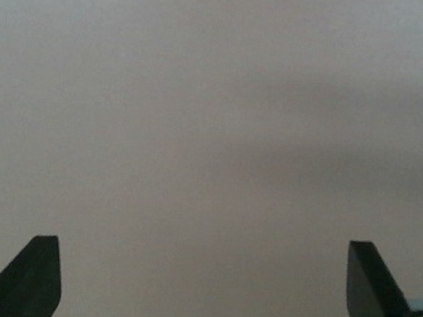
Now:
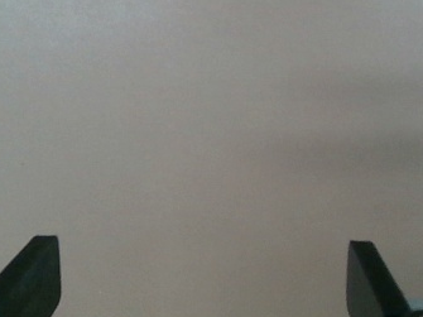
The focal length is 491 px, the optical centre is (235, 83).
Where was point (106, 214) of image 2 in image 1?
[32, 209]
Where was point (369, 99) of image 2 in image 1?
[333, 117]
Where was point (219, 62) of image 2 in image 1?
[178, 58]
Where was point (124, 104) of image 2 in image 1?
[67, 90]
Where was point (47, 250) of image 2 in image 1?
on the gripper
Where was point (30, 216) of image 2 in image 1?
out of view
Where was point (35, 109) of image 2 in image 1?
out of view
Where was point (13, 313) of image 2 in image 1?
on the gripper
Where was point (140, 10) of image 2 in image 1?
out of view
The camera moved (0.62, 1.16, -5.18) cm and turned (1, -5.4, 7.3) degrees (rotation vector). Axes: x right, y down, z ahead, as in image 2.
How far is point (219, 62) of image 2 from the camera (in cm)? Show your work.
Same point in image 1: (178, 58)
Lens distortion: small
Without the rotation = (178, 58) rotated by (-1, 5.4, -7.3) degrees = (222, 71)
Shift in y = 71 − 62 = 9 px, too small to triangulate
Depth by eye ≈ 60.6 cm
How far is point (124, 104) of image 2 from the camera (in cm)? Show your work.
Same point in image 1: (67, 90)
Lens distortion: small
Without the rotation = (67, 90) rotated by (-1, 5.4, -7.3) degrees = (120, 116)
Shift in y = 116 − 104 = 12 px
Pixels from centre = 116 − 83 = 33 px
Depth = (focal length × move down − pixels from centre × move ahead) / shift = (491 × 1.16 − 33 × (-5.18)) / 12 = (569.56 − (-170.94)) / 12 = 740.5 / 12 = 61.7 cm
